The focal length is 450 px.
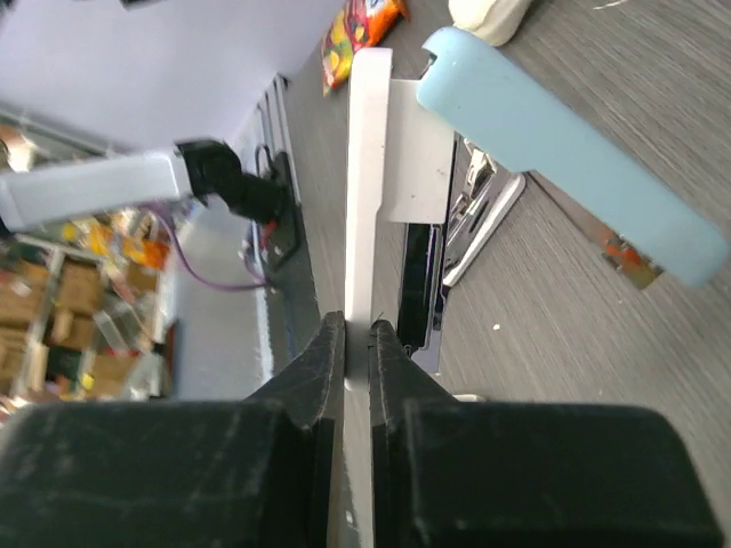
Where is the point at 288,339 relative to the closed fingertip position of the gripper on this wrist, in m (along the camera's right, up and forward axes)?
(-0.092, -0.061, 0.387)

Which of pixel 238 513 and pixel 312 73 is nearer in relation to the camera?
pixel 238 513

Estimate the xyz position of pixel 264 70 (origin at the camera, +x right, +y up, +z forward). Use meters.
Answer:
(-0.185, 0.367, 0.802)

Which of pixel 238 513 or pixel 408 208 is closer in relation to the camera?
pixel 238 513

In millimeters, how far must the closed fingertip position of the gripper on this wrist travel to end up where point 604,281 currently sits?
188

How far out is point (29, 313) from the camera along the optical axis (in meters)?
3.433

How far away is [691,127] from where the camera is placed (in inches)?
9.91

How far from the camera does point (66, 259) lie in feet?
12.253

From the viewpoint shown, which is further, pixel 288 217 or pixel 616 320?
pixel 288 217

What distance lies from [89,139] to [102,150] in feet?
0.090

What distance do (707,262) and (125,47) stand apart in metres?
0.862

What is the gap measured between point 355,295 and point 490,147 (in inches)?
2.13

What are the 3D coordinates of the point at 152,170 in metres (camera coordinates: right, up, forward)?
(-0.253, 0.121, 0.523)

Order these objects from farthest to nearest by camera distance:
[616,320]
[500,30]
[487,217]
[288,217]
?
[288,217] → [500,30] → [487,217] → [616,320]

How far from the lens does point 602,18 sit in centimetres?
31.6

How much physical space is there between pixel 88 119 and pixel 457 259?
786 mm

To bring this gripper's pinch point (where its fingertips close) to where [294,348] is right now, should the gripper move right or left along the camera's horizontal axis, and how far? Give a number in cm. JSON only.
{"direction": "left", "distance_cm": 8.2}

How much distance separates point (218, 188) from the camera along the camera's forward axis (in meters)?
0.560

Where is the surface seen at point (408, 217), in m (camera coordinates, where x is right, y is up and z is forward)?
(0.011, 0.016, 0.124)

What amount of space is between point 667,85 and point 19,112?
3.122 feet

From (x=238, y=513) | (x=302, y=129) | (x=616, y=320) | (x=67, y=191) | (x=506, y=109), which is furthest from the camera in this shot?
(x=302, y=129)

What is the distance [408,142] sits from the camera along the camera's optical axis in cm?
11.7

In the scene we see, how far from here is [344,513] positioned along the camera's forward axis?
1.273ft

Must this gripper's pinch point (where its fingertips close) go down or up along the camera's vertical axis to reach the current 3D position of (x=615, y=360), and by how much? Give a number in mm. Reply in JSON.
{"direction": "down", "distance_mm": 31}

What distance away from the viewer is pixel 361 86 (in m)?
0.110

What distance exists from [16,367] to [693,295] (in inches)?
164.33

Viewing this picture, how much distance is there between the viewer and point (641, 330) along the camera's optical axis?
0.804 feet
